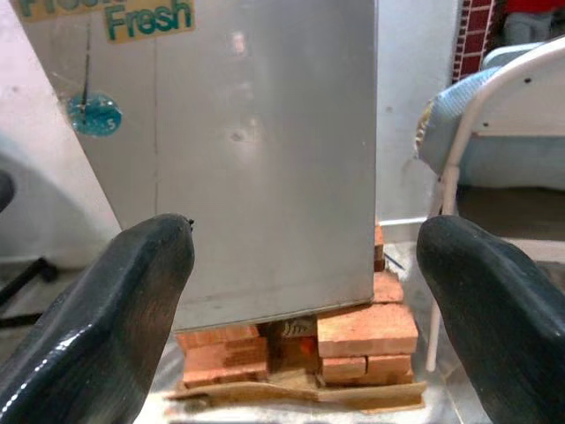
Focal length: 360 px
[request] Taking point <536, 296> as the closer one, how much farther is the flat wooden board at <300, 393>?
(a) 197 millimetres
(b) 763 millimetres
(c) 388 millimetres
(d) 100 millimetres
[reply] b
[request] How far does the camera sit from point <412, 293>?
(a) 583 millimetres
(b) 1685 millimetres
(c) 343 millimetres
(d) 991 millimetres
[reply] d
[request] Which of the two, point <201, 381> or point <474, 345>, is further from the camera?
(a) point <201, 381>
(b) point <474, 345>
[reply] a
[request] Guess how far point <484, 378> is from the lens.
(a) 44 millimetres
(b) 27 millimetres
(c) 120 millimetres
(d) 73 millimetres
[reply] d
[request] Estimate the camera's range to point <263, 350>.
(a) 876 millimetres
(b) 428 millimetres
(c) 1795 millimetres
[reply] a
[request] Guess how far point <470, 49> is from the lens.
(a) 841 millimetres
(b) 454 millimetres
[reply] a
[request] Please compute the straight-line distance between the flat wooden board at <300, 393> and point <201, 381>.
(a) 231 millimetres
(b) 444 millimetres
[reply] a
